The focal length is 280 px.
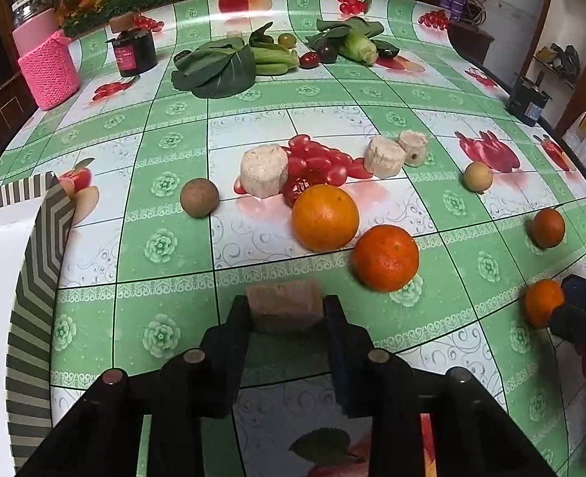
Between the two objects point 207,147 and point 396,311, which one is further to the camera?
point 207,147

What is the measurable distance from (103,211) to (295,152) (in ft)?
0.463

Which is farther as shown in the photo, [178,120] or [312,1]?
[312,1]

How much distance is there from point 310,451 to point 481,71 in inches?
23.71

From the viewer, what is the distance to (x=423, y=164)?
192mm

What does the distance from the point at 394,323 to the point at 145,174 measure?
185 millimetres

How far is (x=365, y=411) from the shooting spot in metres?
0.068

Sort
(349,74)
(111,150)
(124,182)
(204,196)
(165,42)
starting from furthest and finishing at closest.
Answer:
(165,42), (349,74), (111,150), (124,182), (204,196)

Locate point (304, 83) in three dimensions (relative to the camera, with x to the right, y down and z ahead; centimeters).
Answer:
(1.3, -15.7, 25.2)

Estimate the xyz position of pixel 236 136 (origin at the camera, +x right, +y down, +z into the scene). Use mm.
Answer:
(-42, -77, 198)

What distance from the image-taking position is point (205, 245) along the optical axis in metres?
0.147

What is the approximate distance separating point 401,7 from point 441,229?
1.640 ft

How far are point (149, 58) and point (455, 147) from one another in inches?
14.85

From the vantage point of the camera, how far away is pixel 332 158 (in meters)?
0.187

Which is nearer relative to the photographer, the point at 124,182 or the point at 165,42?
the point at 124,182

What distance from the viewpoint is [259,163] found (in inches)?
6.13

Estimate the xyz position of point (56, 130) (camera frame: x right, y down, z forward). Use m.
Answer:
(-0.273, -0.123, 0.216)

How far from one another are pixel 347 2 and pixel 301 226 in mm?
486

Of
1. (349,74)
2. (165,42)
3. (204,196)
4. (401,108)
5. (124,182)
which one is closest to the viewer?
(204,196)

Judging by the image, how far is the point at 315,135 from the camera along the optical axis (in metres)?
0.201

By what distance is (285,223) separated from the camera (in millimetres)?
157

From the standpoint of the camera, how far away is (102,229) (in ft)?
0.487

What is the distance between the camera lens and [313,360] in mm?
117
